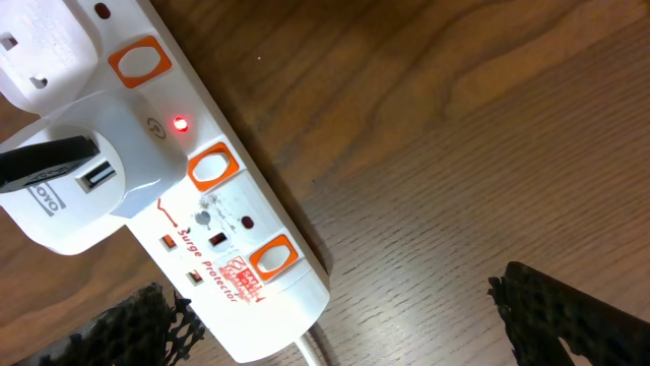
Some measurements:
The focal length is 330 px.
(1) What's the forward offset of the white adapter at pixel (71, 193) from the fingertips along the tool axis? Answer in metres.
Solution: 0.032 metres
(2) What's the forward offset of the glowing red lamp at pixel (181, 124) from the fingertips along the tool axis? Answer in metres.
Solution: 0.070 metres
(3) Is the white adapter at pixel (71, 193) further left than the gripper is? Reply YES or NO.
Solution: YES
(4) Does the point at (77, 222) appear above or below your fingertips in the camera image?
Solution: above
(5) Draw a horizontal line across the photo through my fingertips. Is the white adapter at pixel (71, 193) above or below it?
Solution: above
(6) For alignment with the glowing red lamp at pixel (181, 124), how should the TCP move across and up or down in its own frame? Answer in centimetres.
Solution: left by 6.3 centimetres and up by 3.4 centimetres
